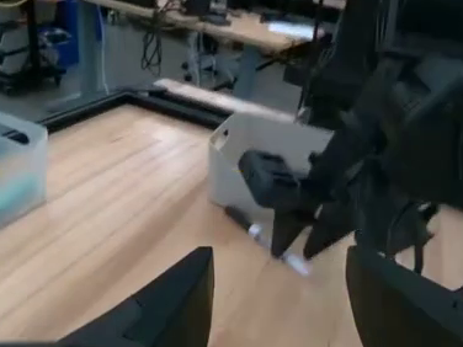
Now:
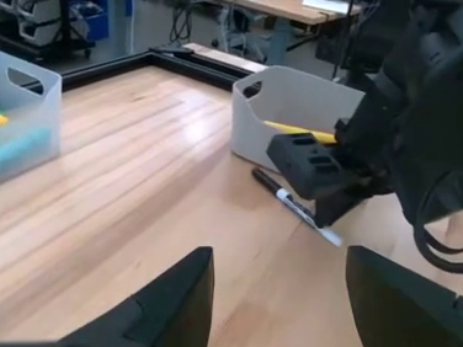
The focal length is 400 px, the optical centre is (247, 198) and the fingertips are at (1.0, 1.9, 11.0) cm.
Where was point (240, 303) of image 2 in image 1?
[220, 332]
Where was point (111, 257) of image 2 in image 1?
[101, 299]
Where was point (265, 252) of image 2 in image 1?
[240, 286]
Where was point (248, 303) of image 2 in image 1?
[227, 332]
